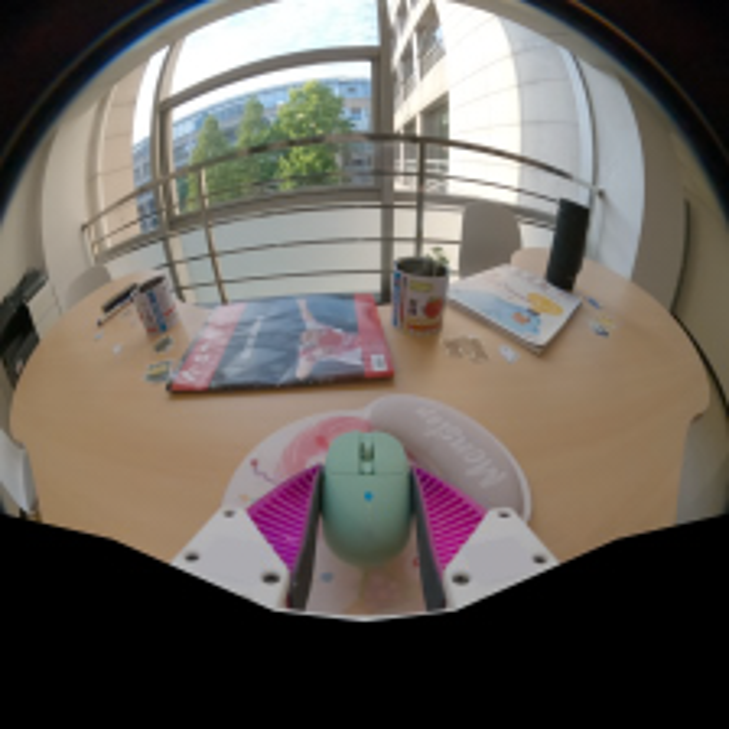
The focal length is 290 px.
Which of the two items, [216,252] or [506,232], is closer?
[506,232]

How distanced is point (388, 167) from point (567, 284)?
130.2cm

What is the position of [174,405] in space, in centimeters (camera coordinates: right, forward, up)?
(-22.6, 28.0, -4.9)

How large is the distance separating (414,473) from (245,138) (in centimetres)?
187.2

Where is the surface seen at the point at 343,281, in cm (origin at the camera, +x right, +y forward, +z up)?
(-14.5, 185.9, 55.1)

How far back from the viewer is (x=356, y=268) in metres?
1.786

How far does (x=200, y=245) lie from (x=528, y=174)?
2291 mm

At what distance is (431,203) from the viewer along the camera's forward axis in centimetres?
147.8

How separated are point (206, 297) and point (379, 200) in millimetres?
1407

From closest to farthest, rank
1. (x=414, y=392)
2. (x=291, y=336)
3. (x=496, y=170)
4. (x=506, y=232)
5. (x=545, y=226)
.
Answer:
(x=414, y=392), (x=291, y=336), (x=506, y=232), (x=496, y=170), (x=545, y=226)

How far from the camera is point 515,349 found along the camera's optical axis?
0.349m

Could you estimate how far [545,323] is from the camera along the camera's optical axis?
1.238 ft

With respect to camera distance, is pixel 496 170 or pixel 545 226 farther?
pixel 545 226

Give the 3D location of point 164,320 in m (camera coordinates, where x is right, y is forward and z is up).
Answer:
(-0.345, 0.396, 0.074)

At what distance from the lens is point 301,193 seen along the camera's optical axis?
1471 millimetres

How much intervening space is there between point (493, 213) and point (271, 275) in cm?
139.9

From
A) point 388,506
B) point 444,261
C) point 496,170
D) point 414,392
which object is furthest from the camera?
point 496,170

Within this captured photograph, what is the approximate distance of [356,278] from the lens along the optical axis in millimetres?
1845

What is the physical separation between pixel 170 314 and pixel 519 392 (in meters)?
0.540

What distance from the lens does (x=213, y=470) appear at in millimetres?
221

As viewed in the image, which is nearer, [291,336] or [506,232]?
[291,336]

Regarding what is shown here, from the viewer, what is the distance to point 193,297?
6.091 feet

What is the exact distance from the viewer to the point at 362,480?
13.4 centimetres
